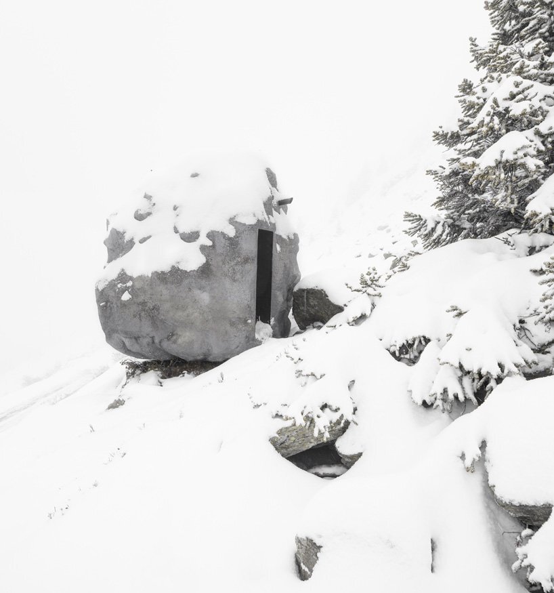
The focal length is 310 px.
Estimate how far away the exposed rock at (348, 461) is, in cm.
392.4
